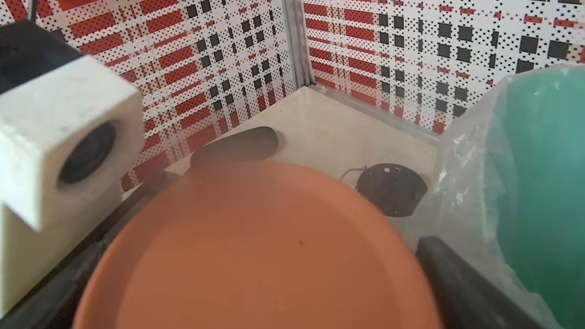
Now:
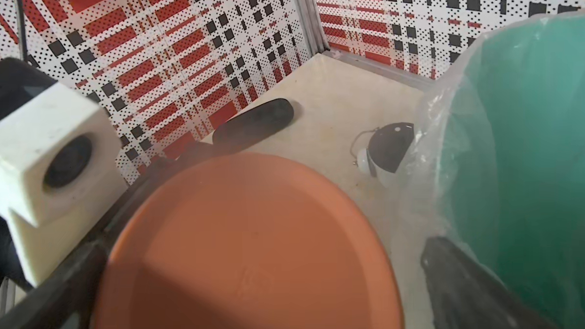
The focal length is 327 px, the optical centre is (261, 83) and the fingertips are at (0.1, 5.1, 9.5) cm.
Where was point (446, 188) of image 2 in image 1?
[494, 231]
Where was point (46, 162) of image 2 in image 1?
[70, 145]
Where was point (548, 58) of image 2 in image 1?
[564, 108]
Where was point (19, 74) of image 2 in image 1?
[39, 39]
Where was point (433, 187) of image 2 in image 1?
[481, 228]
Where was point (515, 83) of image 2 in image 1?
[529, 131]
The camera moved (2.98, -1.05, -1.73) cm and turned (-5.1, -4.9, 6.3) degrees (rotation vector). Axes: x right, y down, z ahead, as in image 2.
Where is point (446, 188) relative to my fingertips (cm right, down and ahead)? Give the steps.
In image 1: (494, 231)
Lens distortion: small
With the camera's turn undone = (494, 231) rotated by (5.1, 4.9, -6.3) degrees = (544, 178)
Shift in x = 544 − 446 = 98 px
Pixels from centre = 544 − 261 = 283 px
Depth = (focal length × move right − pixels from centre × move ahead) / shift = (327 × 2.98 − 283 × (-1.73)) / 98 = (974.46 − (-489.59)) / 98 = 1464.05 / 98 = 14.9 cm
Right of the camera ≈ 8.4 cm
Down from the camera ≈ 4.5 cm
From the fingertips = (right, down, depth) − fingertips = (8.4, 4.5, 14.9) − (0.1, 5.1, 9.5) = (8.3, -0.6, 5.4) cm
Between the fingers? no
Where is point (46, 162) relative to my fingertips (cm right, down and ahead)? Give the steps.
In image 1: (70, 145)
Lens distortion: small
With the camera's turn undone = (70, 145) rotated by (5.1, 4.9, -6.3) degrees = (114, 131)
Shift in x = 114 − 46 = 68 px
Pixels from centre = 114 − 261 = -147 px
Depth = (focal length × move right − pixels from centre × move ahead) / shift = (327 × 2.98 − (-147) × (-1.73)) / 68 = (974.46 − 254.31) / 68 = 720.15 / 68 = 10.6 cm
Right of the camera ≈ -7.0 cm
Down from the camera ≈ 2.4 cm
From the fingertips = (right, down, depth) − fingertips = (-7.0, 2.4, 10.6) − (0.1, 5.1, 9.5) = (-7.1, -2.7, 1.1) cm
Between the fingers? no
